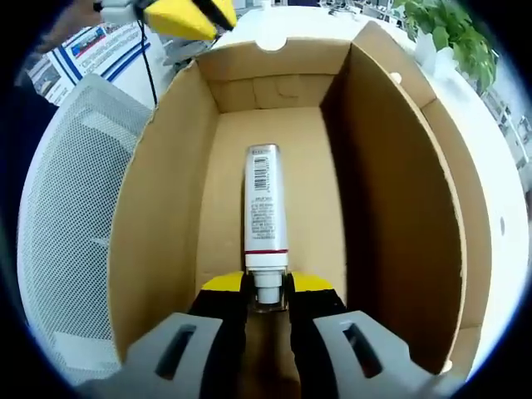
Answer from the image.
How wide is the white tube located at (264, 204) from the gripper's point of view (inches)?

Approximately 1.1 in.

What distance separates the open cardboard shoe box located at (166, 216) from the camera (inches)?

Roughly 4.0 in.

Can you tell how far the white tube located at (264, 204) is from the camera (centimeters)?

Close to 11.6 cm.

